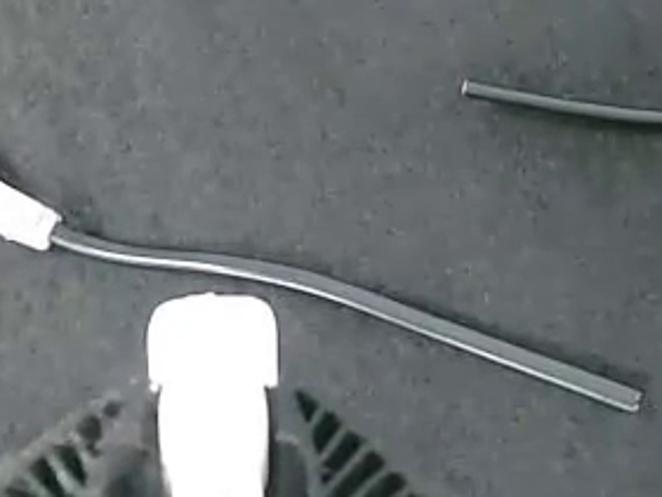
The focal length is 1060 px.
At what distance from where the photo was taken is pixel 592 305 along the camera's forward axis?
0.697ft

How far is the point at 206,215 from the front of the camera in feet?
0.76

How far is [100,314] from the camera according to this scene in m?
0.23

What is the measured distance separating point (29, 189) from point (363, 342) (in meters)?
0.08

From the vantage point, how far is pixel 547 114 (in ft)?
0.72

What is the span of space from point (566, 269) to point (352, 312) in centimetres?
4.4

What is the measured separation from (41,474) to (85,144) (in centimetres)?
13.7

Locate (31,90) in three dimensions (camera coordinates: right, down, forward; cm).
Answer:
(-6.8, -3.6, 24.2)

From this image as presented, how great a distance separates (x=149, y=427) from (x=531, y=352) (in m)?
0.11

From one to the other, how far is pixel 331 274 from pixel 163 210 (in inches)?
1.58

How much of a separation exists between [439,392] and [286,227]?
0.05 metres

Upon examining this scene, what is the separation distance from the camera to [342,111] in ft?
0.75

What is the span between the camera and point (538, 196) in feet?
0.71

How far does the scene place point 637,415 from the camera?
0.683ft

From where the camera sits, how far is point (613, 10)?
22.0cm

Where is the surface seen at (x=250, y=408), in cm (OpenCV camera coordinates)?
(-0.9, 1.9, 12.5)

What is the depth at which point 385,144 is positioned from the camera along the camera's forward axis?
0.737 ft

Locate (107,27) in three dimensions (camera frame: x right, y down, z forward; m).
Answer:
(-0.051, -0.050, 0.241)
